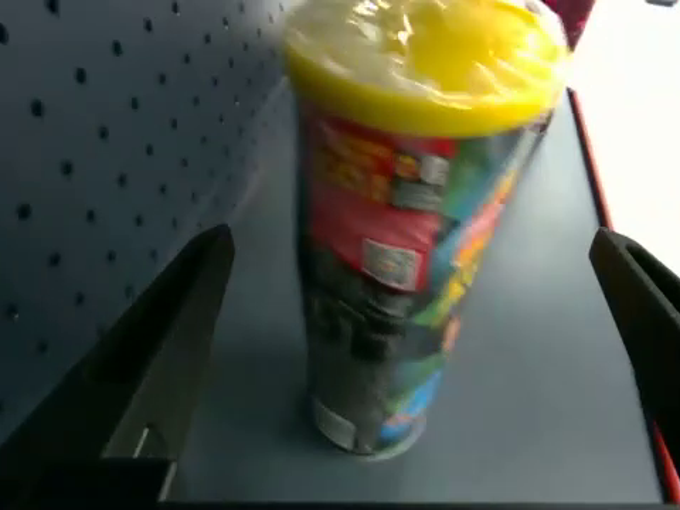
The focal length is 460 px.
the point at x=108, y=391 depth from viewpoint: 8 centimetres
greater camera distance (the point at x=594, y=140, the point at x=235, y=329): the point at x=594, y=140
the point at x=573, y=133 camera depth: 46 centimetres
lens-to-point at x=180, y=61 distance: 27 centimetres
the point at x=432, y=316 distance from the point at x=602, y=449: 17 centimetres
